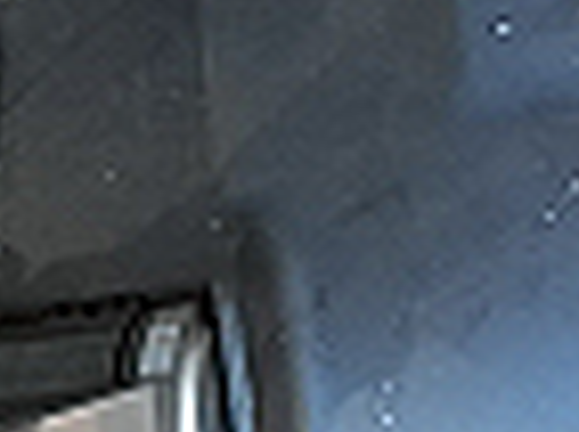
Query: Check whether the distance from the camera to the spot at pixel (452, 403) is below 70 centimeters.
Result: Yes.
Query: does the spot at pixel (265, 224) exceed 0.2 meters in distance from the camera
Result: Yes.
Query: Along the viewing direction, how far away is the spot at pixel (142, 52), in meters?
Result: 0.483 meters.
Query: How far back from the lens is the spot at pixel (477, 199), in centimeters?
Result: 39.0 centimeters.
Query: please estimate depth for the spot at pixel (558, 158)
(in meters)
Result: 0.386 meters.
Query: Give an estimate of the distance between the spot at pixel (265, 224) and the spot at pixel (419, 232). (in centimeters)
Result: 8.5 centimeters.
